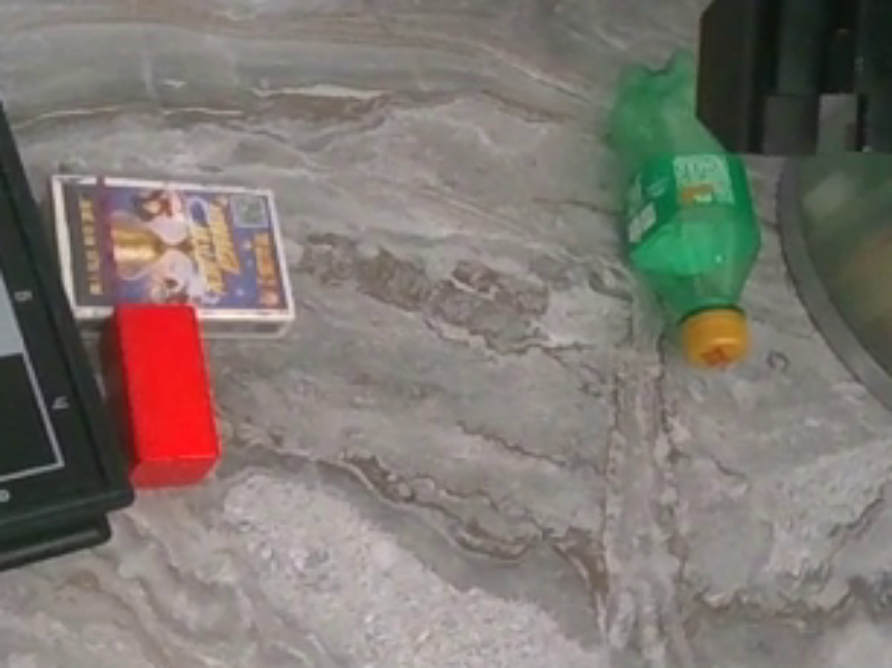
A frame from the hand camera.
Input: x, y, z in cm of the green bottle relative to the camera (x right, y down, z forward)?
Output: [10.9, -7.2, 53.1]
